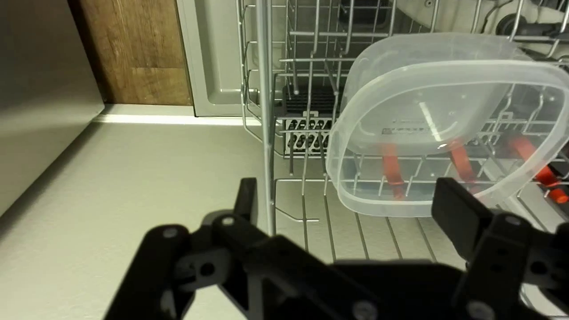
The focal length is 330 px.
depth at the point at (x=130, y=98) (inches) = 38.7
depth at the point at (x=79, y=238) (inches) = 23.6
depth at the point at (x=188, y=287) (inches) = 4.4
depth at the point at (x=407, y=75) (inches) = 8.3
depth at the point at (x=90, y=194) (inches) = 27.5
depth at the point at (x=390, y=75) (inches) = 8.3
